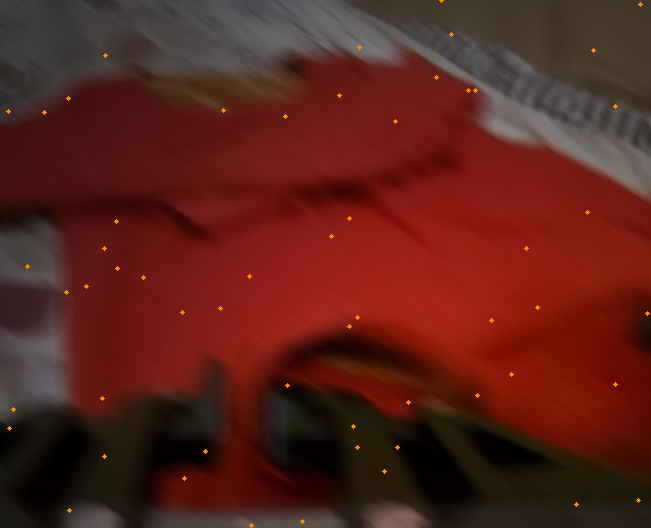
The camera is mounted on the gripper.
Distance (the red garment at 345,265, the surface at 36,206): 8.3 in.
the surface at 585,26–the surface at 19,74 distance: 37.6 in.
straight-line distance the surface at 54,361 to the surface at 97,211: 4.5 in.
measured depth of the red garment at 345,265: 10.9 in.
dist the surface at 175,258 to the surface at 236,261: 1.4 in.
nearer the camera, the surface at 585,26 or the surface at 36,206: The surface at 36,206.
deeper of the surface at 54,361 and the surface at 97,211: The surface at 97,211.
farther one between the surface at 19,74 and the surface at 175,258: The surface at 19,74.
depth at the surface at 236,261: 10.9 in.
